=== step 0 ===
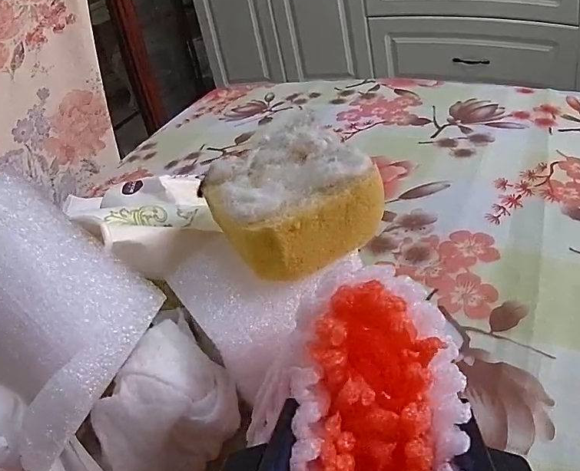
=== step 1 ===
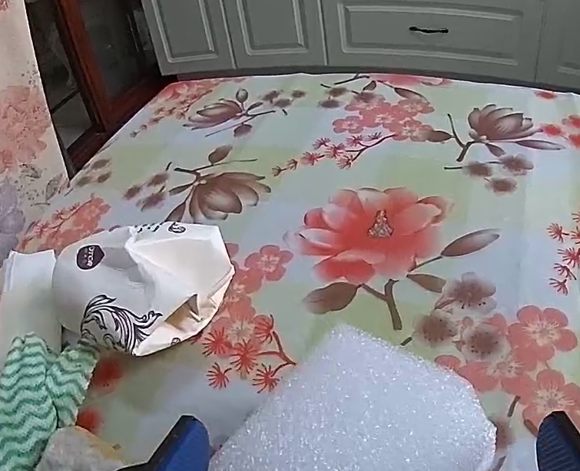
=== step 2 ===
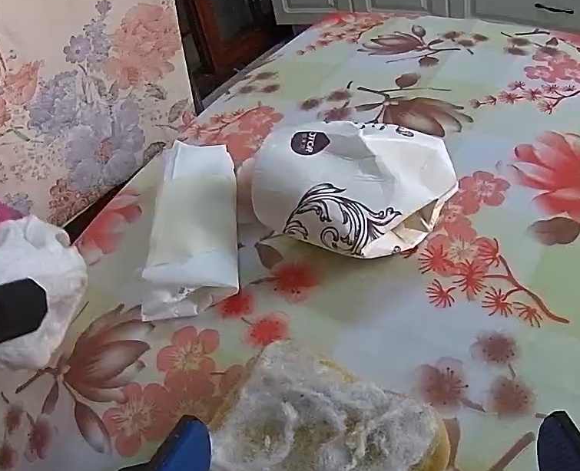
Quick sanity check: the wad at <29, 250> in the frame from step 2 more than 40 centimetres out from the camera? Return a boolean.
false

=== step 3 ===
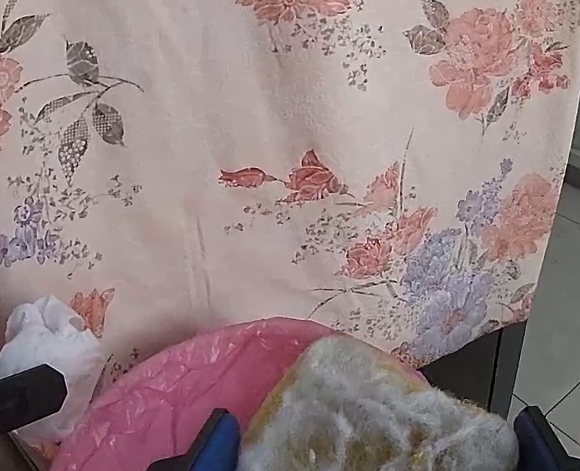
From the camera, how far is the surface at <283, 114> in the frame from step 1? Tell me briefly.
Estimated at 35.6 centimetres.

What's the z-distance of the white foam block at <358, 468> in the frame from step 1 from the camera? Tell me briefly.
Roughly 10.8 centimetres from the viewpoint.

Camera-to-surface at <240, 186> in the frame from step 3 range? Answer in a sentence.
I'd estimate 35.7 centimetres.

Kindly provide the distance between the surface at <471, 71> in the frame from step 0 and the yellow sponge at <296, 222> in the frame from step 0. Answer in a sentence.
That's roughly 161.3 centimetres.

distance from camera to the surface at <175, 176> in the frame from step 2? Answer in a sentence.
That's 23.2 centimetres.

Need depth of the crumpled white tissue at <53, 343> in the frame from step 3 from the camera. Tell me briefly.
Close to 17.4 centimetres.

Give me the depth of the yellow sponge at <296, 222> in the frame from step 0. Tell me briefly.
Somewhere near 15.4 centimetres.

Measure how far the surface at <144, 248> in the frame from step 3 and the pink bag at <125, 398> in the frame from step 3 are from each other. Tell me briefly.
Best guess: 10.9 centimetres.

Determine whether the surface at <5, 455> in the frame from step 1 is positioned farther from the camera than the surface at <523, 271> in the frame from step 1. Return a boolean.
false

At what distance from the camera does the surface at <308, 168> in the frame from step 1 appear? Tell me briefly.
Approximately 29.9 centimetres.

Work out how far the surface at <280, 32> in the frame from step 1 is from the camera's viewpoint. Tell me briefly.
About 166.1 centimetres from the camera.

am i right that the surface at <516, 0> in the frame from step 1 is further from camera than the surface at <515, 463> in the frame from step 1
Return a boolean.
true

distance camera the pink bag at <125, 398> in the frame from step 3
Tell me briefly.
Maybe 28.2 centimetres.

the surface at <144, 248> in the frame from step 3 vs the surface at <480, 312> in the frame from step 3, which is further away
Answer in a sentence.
It's the surface at <480, 312> in the frame from step 3.

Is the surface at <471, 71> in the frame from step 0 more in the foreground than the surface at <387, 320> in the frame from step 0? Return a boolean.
false

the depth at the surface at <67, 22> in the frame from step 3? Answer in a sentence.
That's 25.2 centimetres.

